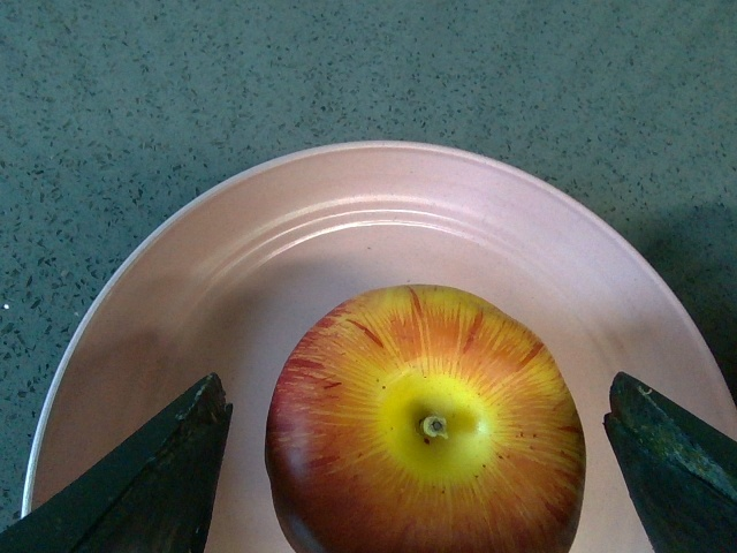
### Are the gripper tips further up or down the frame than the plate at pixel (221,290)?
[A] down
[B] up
[A]

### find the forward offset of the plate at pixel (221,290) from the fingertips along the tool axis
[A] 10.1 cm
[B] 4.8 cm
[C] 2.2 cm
[B]

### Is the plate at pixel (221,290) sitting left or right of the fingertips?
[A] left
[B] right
[A]

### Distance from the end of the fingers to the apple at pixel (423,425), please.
1.9 cm

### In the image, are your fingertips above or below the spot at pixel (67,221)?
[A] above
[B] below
[B]

